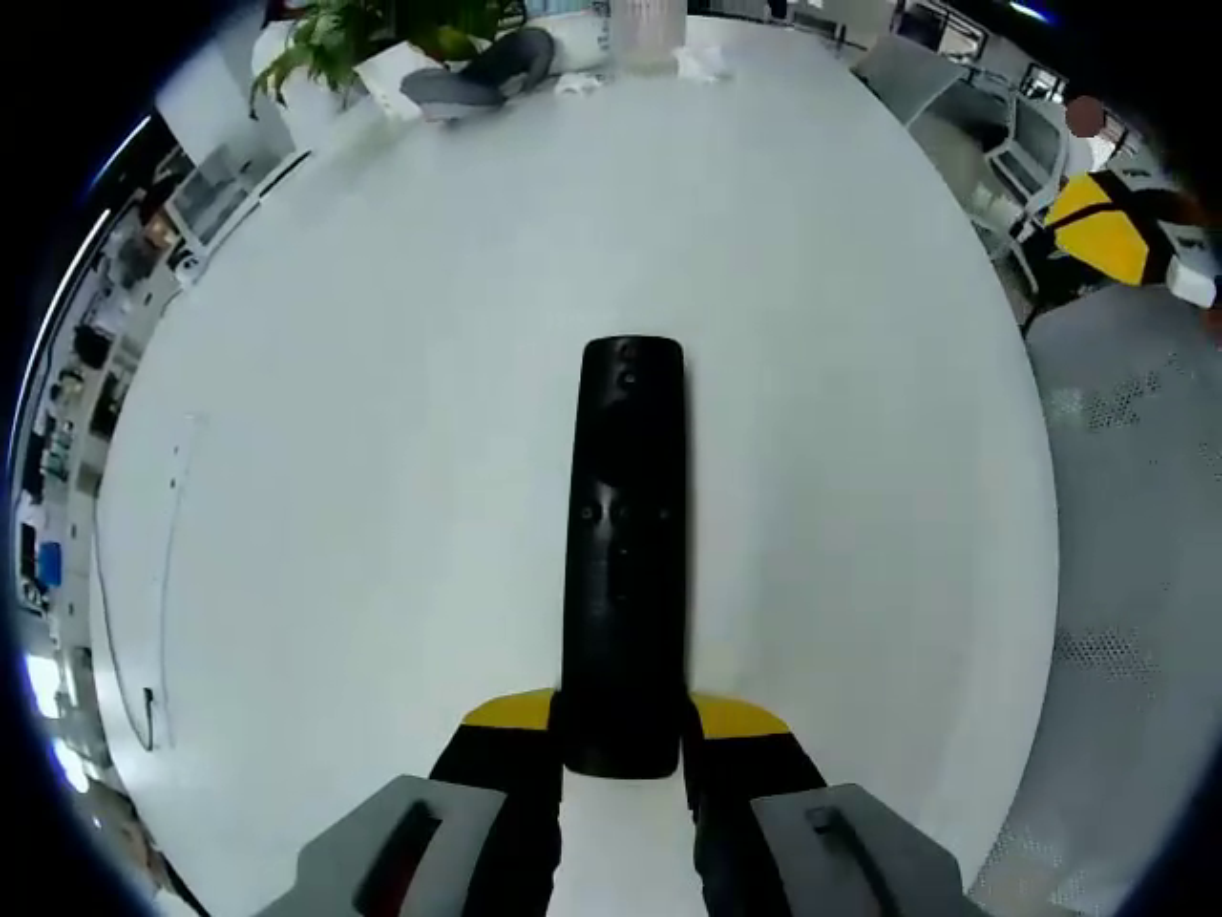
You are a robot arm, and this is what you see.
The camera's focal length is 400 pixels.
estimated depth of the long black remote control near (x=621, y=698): 102 millimetres
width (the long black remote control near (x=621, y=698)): 35 millimetres
